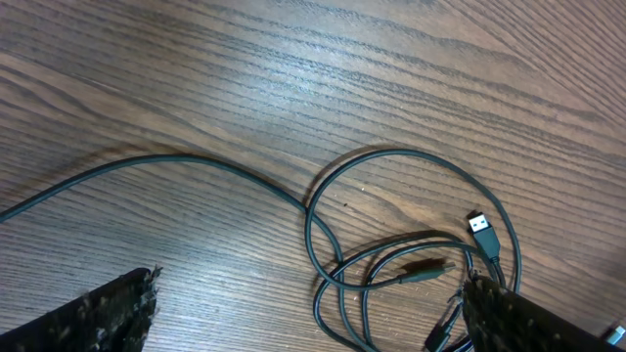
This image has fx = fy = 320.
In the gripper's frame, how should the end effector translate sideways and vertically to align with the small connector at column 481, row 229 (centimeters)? right 13.2 cm; down 7.3 cm
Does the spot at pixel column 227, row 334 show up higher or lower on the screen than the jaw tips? lower
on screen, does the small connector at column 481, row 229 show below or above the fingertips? above
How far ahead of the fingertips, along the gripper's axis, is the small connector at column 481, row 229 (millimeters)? approx. 134 mm
